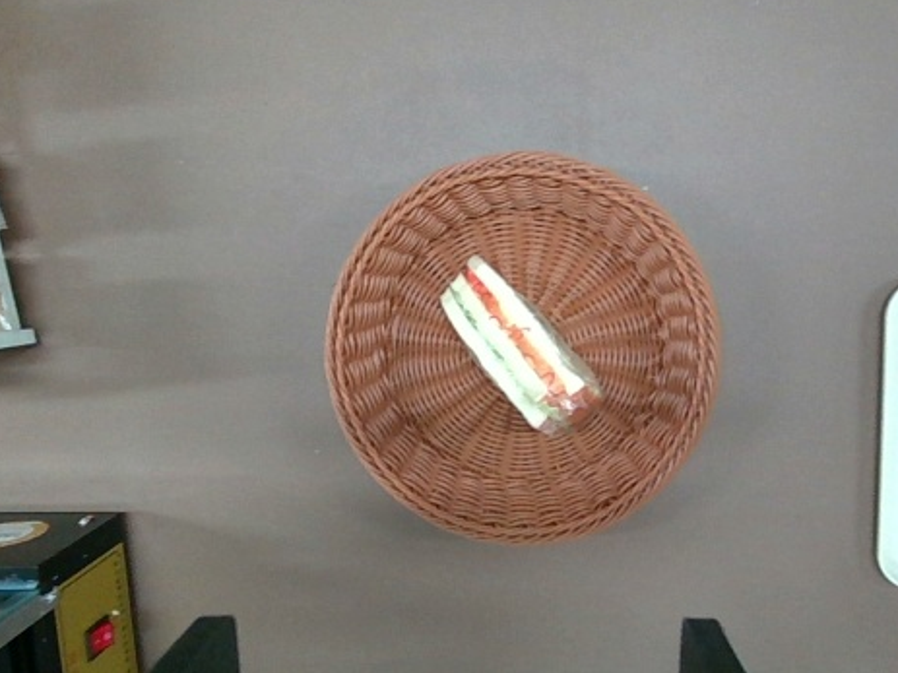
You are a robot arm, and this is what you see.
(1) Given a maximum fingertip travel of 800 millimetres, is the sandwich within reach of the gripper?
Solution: Yes.
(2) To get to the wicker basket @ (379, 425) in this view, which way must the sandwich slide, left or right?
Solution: left
